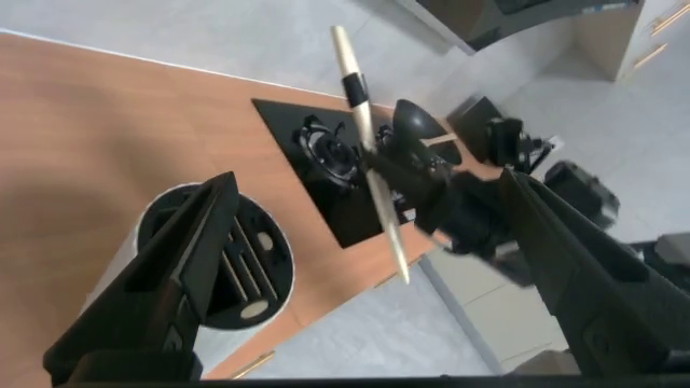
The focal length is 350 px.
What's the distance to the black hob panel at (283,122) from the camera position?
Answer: Roughly 86.9 cm from the viewpoint.
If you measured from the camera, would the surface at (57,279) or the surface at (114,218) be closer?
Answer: I'd say the surface at (57,279).
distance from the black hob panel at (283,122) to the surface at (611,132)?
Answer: 189.2 cm or so.
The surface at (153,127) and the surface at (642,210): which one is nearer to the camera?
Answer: The surface at (153,127), I think.
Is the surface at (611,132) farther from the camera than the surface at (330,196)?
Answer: Yes.
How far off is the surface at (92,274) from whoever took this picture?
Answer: Its depth is about 40.7 cm.
